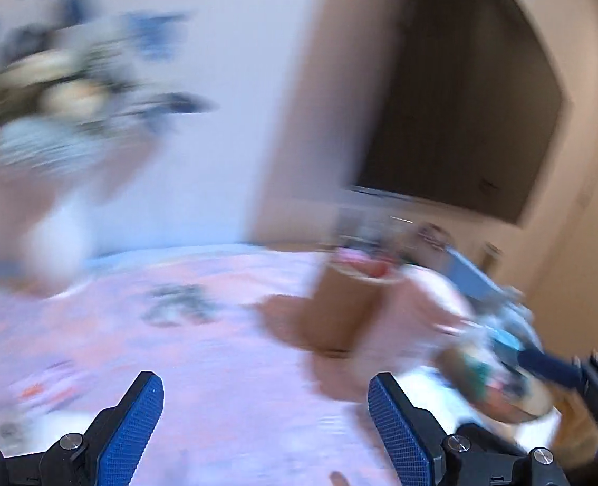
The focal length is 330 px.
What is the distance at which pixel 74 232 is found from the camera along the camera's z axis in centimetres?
30.1

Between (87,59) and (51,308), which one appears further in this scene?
(51,308)

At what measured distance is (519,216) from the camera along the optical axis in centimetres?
96.8

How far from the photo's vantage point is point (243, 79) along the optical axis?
0.41 metres

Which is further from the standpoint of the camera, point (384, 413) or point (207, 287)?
point (207, 287)

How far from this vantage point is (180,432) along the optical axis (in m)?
0.23

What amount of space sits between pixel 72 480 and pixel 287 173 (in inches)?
20.46

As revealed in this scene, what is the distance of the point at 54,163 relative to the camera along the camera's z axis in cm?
22.7

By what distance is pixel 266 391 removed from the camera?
30.6 cm

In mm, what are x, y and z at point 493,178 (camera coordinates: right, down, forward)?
(501, -182, 716)

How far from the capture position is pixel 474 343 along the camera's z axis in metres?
0.38

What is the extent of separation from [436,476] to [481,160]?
0.73 meters

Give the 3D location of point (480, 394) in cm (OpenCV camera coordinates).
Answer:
(24.1, 18.3, 33.8)

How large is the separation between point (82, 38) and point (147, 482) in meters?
0.44

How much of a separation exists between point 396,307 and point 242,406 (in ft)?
0.58

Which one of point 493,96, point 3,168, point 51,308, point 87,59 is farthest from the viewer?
point 493,96

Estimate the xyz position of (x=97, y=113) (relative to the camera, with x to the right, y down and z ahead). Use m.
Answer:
(-0.184, -0.131, 0.248)

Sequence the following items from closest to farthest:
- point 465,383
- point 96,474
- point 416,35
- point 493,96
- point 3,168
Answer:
point 96,474 < point 3,168 < point 465,383 < point 416,35 < point 493,96

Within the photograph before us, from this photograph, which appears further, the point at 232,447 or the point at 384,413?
the point at 232,447

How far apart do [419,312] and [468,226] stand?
885 mm

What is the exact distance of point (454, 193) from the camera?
643mm

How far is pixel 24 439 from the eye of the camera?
0.522ft

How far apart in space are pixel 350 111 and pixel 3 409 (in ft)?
2.05
